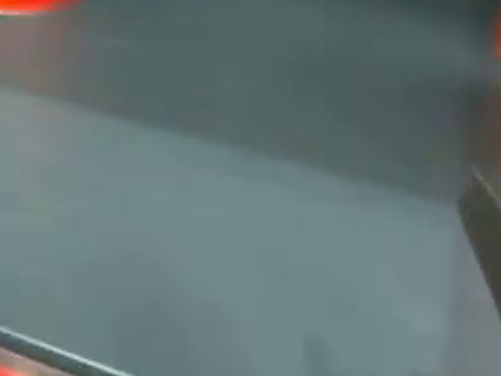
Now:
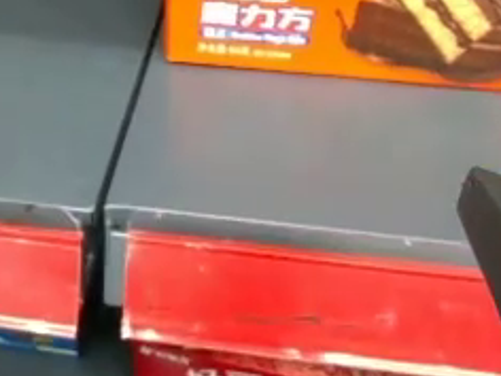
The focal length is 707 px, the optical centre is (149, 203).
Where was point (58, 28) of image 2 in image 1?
[354, 149]
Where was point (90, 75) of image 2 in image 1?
[403, 227]
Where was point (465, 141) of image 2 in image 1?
out of view
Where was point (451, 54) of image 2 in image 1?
out of view
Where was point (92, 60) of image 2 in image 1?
[402, 204]
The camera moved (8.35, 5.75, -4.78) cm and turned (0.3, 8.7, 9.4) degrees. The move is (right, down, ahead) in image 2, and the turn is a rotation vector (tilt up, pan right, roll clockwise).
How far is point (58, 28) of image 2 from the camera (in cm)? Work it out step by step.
Match in image 1: (354, 149)
Lens distortion: small
Corrected for the turn = (354, 149) rotated by (-0.3, -8.7, -9.4) degrees = (231, 131)
Parallax in x = 231 - 58 = 173 px
Pixels from centre = 231 - 149 = 82 px
Depth = (focal length × move right - pixels from centre × move ahead) / parallax = (707 × 8.35 - 82 × (-4.78)) / 173 = (5903.45 - (-391.96)) / 173 = 6295.41 / 173 = 36.4 cm
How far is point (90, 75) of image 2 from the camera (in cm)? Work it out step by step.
Match in image 1: (403, 227)
Lens distortion: small
Corrected for the turn = (403, 227) rotated by (-0.3, -8.7, -9.4) degrees = (288, 198)
Parallax in x = 288 - 90 = 198 px
Pixels from centre = 288 - 149 = 139 px
Depth = (focal length × move right - pixels from centre × move ahead) / parallax = (707 × 8.35 - 139 × (-4.78)) / 198 = (5903.45 - (-664.42)) / 198 = 6567.87 / 198 = 33.2 cm
